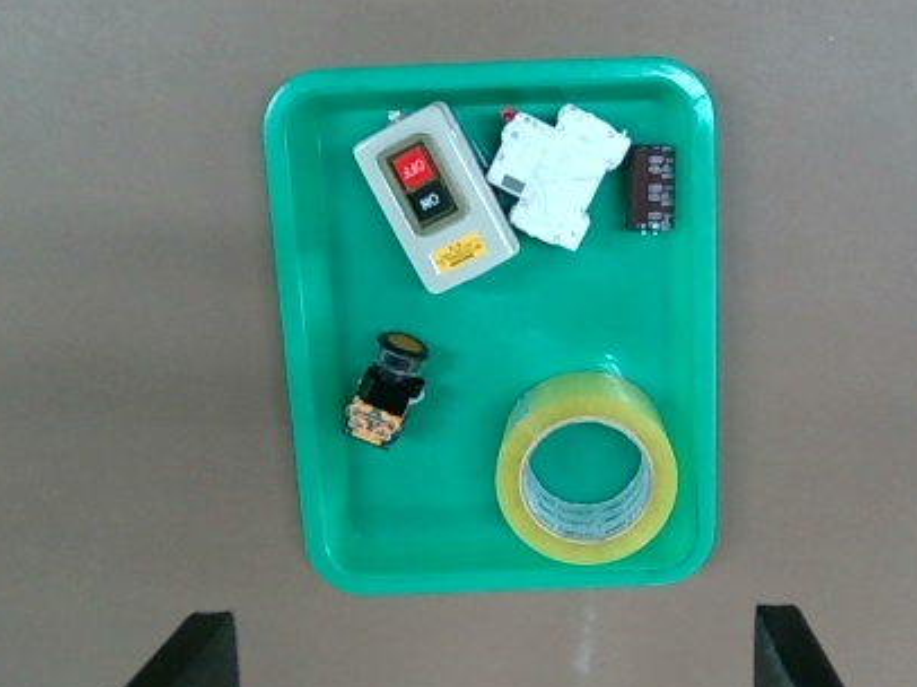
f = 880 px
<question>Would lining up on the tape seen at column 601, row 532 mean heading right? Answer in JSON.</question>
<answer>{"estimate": true}</answer>
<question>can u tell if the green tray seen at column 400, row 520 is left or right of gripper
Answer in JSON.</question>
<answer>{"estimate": "left"}</answer>
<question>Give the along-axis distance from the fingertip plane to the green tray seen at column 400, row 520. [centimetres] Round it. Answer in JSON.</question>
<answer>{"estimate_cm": 41}</answer>
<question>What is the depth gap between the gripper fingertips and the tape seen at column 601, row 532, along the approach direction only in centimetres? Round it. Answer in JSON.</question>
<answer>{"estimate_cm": 37}</answer>
